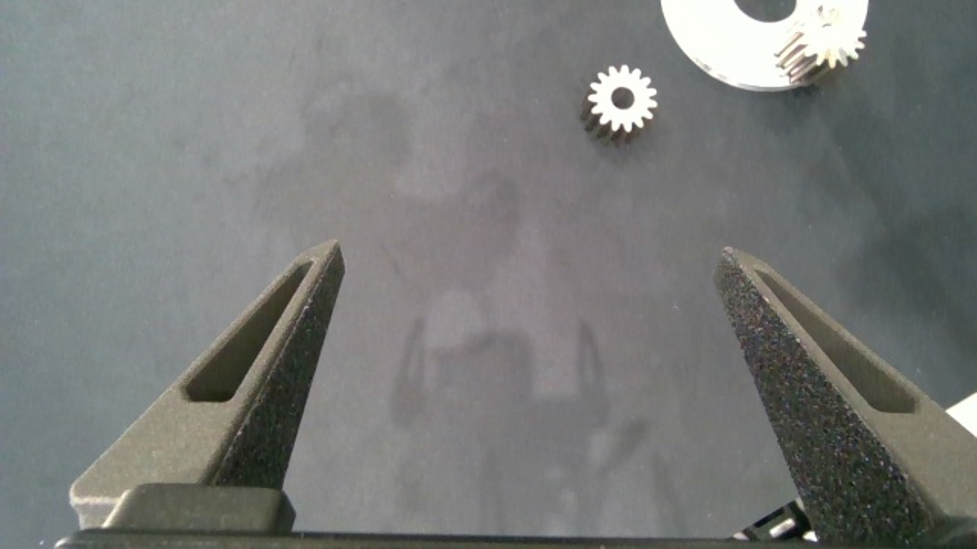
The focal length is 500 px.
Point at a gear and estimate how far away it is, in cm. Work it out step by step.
Position in the image: (619, 105)
Endpoints: (607, 138), (634, 69)
Apparent size = √((634 - 607)² + (138 - 69)²) = 74 px
Physical size ≈ 4.5 cm
Distance from the camera = focal length · physical size / apparent size = 500 · 4.5 / 74 = 30.4 cm
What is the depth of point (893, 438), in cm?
7.2
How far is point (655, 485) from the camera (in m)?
0.30
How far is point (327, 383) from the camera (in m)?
0.30
